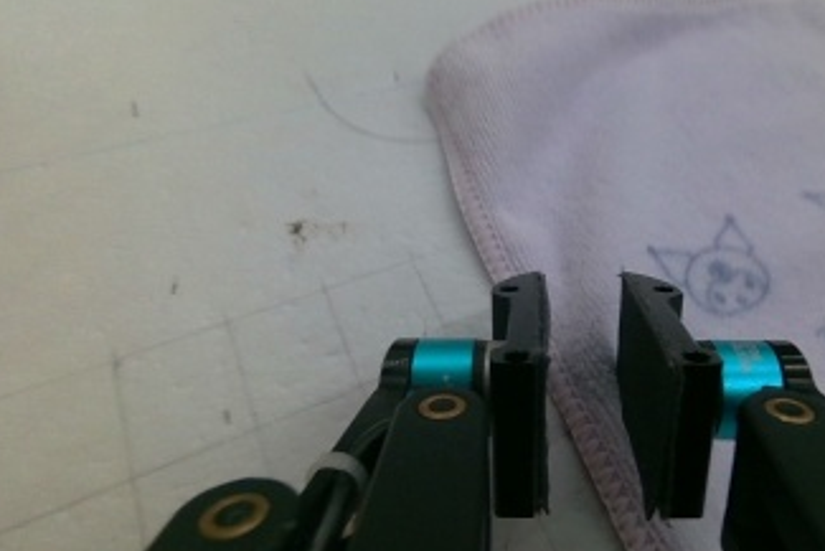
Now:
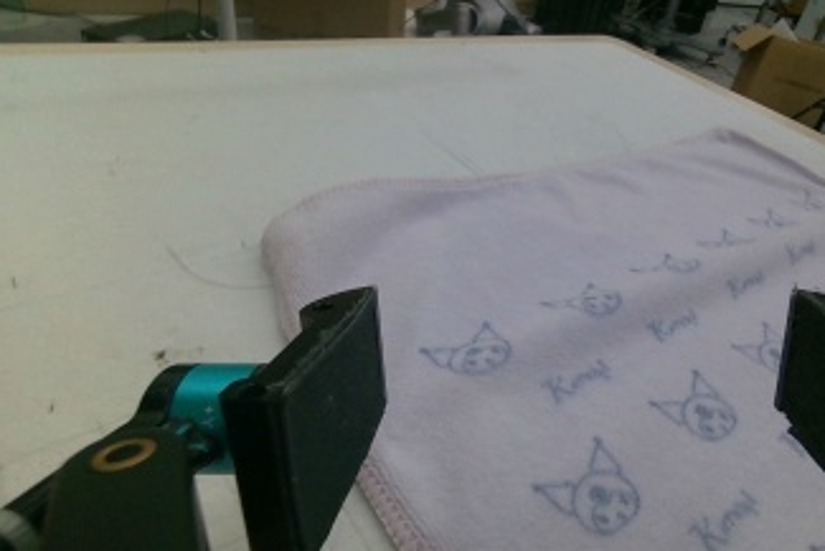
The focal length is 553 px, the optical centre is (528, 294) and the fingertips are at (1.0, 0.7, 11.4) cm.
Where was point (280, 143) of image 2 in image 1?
out of view
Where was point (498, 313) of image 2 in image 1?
[746, 203]
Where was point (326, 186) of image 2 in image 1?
[519, 1]
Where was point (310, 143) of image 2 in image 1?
out of view
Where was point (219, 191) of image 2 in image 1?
[374, 2]
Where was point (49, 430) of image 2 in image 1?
[171, 319]
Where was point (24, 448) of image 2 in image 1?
[144, 339]
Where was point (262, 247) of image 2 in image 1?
[428, 84]
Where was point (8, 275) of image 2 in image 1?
[128, 100]
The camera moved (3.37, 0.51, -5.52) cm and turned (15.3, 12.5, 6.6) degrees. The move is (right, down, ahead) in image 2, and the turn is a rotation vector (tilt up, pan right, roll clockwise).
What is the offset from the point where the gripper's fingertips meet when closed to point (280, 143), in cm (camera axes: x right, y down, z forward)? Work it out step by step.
Match in image 1: out of view, so can't triangulate
Depth by eye ≈ 27.0 cm
Right of the camera = (x - centre x) · depth / focal length = (280 - 528) · 27.0 / 553 = -12.1 cm
Down from the camera = (y - centre y) · depth / focal length = (143 - 294) · 27.0 / 553 = -7.4 cm
Offset = (right, down, depth) - fingertips = (-12.1, -7.4, 27.0) - (1.0, 0.7, 11.4) = (-13.1, -8.1, 15.6) cm
Between the fingers? no
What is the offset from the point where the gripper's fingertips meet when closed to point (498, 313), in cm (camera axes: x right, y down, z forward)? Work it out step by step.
Match in image 1: (746, 203)
Lens distortion: small
With the camera's turn undone = (746, 203) rotated by (-15.3, -12.5, -6.6) degrees = (611, 337)
Parallax in x = 611 - 498 = 113 px
Pixels from centre = 611 - 528 = 83 px
Depth = (focal length · move right - pixels from centre · move ahead) / parallax = (553 · 3.37 - 83 · (-5.52)) / 113 = (1863.61 - (-458.16)) / 113 = 2321.77 / 113 = 20.5 cm
Right of the camera = (x - centre x) · depth / focal length = (498 - 528) · 20.5 / 553 = -1.1 cm
Down from the camera = (y - centre y) · depth / focal length = (313 - 294) · 20.5 / 553 = 0.7 cm
Offset = (right, down, depth) - fingertips = (-1.1, 0.7, 20.5) - (1.0, 0.7, 11.4) = (-2.1, 0.0, 9.1) cm
Between the fingers? no
